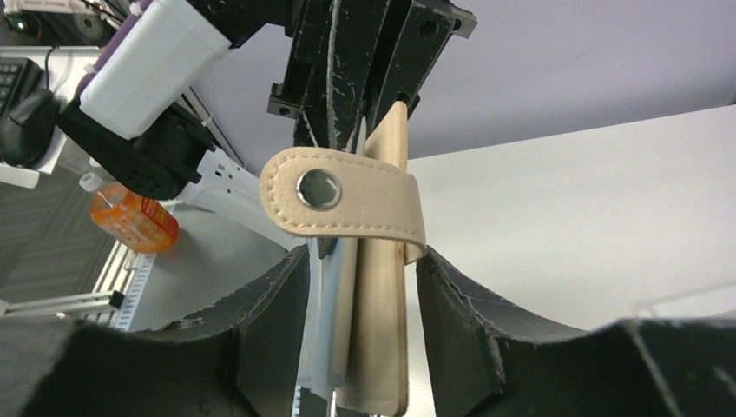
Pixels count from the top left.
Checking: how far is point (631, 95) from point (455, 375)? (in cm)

Approximately 82.5 cm.

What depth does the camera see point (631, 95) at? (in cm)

Approximately 70.4 cm.

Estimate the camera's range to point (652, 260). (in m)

Approximately 0.547 m.

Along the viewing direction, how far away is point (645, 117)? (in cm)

Approximately 74.6 cm.

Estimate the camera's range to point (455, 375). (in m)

Approximately 0.084 m.

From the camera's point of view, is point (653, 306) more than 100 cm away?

No.

